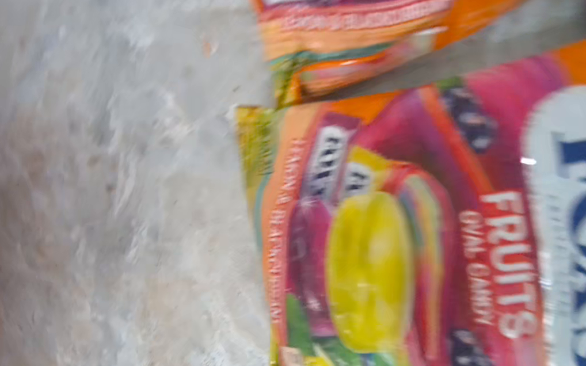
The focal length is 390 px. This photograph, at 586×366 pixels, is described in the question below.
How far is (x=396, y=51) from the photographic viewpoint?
0.153 metres

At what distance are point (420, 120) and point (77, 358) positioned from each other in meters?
0.210

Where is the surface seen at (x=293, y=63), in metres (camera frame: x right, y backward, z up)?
(0.001, -0.165, 0.045)

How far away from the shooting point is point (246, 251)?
18.7 cm

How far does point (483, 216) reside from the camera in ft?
0.399

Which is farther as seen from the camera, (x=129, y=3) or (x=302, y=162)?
(x=129, y=3)

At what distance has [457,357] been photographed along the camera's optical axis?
4.72 inches

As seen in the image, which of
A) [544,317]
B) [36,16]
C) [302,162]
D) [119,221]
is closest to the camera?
[544,317]

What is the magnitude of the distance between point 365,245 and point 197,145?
0.106 meters

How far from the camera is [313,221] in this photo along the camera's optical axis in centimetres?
14.1

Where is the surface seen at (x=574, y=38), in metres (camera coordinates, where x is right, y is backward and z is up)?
(0.111, -0.144, 0.053)

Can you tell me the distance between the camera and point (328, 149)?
5.70 inches

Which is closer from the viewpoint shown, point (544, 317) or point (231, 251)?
point (544, 317)

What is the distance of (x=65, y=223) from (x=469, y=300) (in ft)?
0.695

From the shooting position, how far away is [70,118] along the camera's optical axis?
9.15 inches

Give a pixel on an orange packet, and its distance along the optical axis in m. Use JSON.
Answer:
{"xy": [463, 271], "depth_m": 0.121}

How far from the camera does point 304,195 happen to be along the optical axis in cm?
14.5

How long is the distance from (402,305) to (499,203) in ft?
0.150
